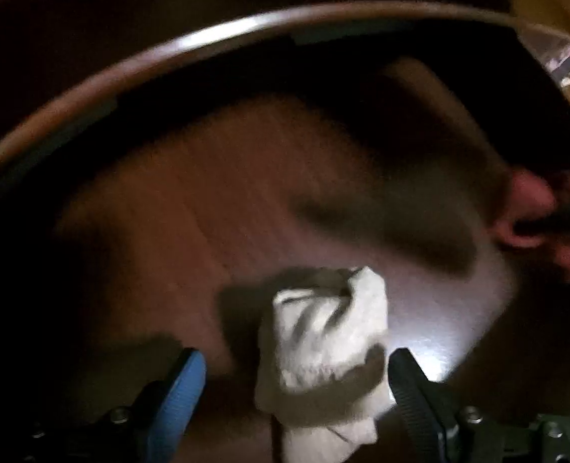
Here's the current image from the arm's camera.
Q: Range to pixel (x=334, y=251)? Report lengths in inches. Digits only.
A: 6.0
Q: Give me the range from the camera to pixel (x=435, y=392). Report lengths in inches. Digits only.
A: 3.0
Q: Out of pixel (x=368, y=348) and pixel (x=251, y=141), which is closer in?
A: pixel (x=368, y=348)
